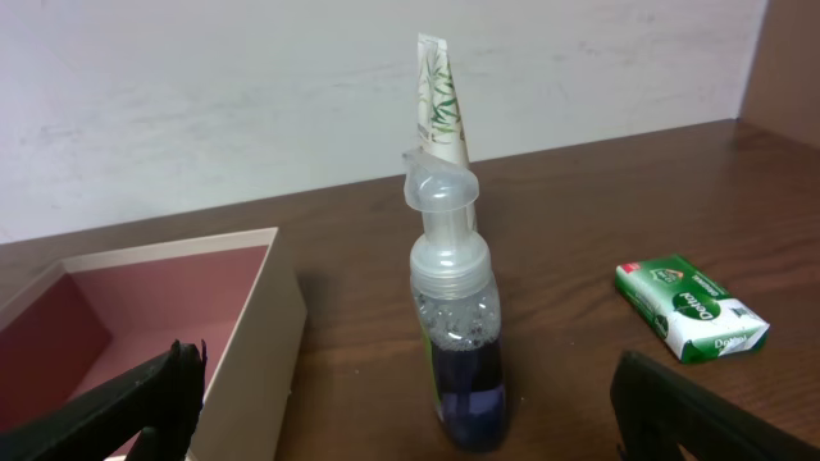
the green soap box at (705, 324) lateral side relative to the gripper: right
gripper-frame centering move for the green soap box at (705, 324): right 7.8 inches / down 3.9 inches
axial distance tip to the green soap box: 6.0 inches
